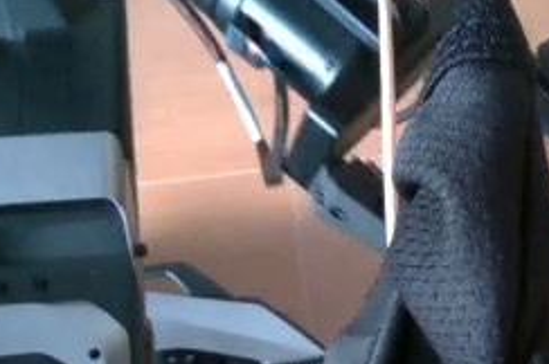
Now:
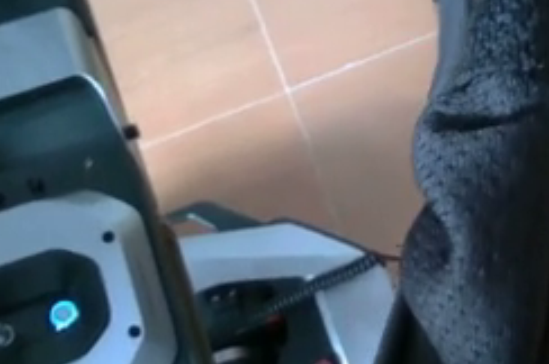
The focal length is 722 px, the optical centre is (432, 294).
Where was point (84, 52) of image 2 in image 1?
[117, 176]
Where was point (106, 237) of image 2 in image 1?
[93, 353]
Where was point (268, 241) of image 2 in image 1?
[236, 317]
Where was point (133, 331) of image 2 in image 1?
out of view
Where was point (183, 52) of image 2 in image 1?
[202, 106]
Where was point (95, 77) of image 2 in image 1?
[121, 200]
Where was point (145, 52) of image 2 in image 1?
[166, 96]
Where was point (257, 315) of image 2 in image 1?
out of view
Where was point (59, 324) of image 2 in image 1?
out of view
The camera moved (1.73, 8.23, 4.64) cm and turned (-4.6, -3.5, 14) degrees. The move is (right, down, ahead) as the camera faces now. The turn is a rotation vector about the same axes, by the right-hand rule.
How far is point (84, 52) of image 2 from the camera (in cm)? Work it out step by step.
Match in image 1: (117, 176)
Lens distortion: small
Corrected for the turn = (117, 176) rotated by (4.6, 3.5, -14) degrees = (139, 194)
Parallax in y = 194 - 52 = 142 px
Pixels from centre = 194 - 294 = -100 px
Depth = (focal length * move down - pixels from centre * move ahead) / parallax = (722 * 8.23 - (-100) * 4.64) / 142 = (5942.06 - (-464)) / 142 = 6406.06 / 142 = 45.1 cm
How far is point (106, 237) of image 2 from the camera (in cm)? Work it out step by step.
Match in image 1: (93, 353)
Lens distortion: small
Corrected for the turn = (93, 353) rotated by (4.6, 3.5, -14) degrees = (164, 367)
Parallax in y = 367 - 237 = 130 px
Pixels from centre = 367 - 294 = 73 px
Depth = (focal length * move down - pixels from centre * move ahead) / parallax = (722 * 8.23 - 73 * 4.64) / 130 = (5942.06 - 338.72) / 130 = 5603.34 / 130 = 43.1 cm
